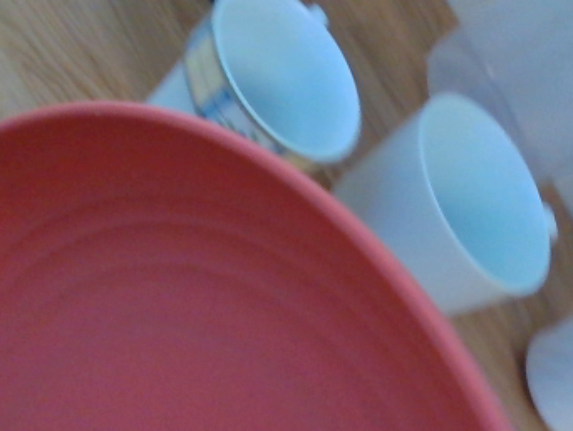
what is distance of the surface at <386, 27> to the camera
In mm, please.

about 682 mm

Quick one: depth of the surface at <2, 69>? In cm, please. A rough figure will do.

about 41 cm

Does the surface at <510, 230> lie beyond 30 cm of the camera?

yes

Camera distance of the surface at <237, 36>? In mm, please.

about 415 mm

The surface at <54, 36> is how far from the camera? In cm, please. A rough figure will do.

about 44 cm

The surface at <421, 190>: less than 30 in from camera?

yes

